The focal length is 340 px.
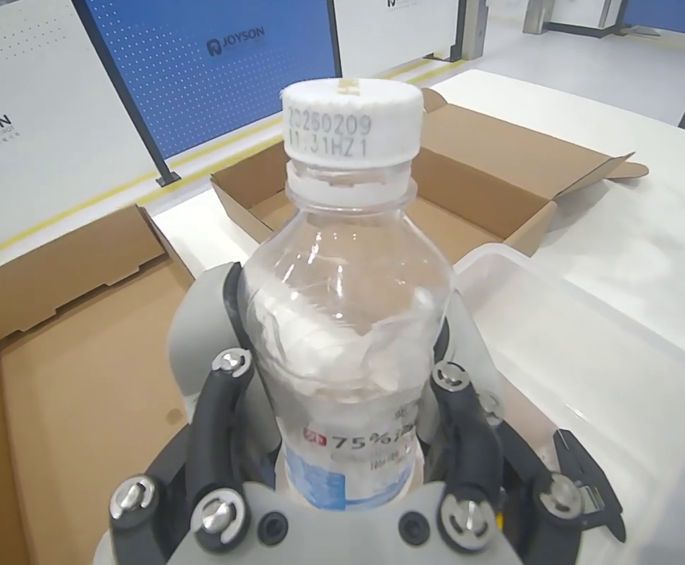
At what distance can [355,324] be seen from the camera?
0.296 ft

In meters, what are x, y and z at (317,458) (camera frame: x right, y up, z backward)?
(-0.008, -0.058, -0.108)

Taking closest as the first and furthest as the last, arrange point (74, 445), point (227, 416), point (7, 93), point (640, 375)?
point (227, 416)
point (640, 375)
point (74, 445)
point (7, 93)

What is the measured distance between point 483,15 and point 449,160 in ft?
11.719

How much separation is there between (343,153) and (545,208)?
305mm

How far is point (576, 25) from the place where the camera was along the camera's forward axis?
3488mm

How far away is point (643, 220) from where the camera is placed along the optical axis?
1.272 feet

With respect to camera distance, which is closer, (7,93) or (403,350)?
(403,350)

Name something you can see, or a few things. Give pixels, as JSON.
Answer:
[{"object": "clear bottle", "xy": [351, 244]}]

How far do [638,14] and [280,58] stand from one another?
3773 mm

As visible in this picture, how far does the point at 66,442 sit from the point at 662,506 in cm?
45.6

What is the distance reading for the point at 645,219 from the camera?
389 mm

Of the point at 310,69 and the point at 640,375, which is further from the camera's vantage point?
the point at 310,69

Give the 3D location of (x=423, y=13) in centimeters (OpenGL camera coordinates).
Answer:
(66.8, 222.7, -274.5)

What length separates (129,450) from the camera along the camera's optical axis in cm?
26.1

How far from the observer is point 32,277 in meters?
0.337

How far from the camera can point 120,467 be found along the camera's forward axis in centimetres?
25.3

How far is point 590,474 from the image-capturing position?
21.4 centimetres
